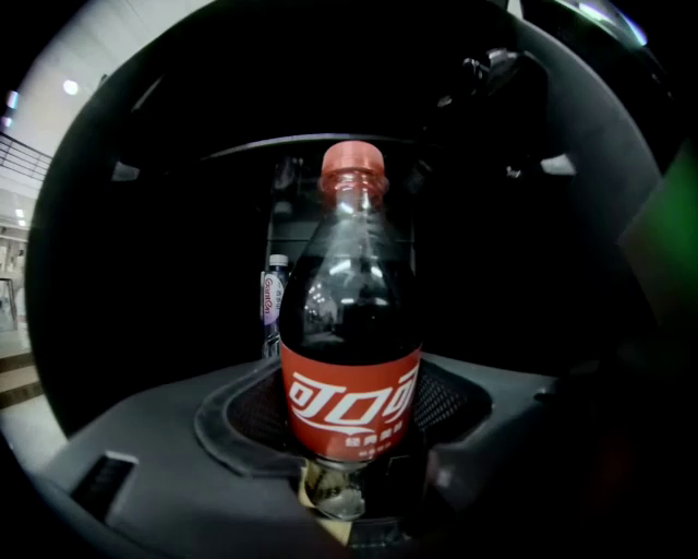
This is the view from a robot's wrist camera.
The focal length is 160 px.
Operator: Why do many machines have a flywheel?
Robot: A flywheel stores spinning energy and helps keep the machine's speed steady.
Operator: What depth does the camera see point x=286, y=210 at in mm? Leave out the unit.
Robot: 306
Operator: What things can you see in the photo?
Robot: Two bottles, a dark holder with mesh, a railing and ceiling lights.
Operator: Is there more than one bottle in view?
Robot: Yes, there are two.
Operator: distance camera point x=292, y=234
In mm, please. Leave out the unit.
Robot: 306
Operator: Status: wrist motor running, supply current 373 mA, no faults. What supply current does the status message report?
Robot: The reported supply current is 373 mA.
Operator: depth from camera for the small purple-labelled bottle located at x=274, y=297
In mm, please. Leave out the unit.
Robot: 244
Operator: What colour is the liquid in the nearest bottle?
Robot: The liquid is very dark, almost black.
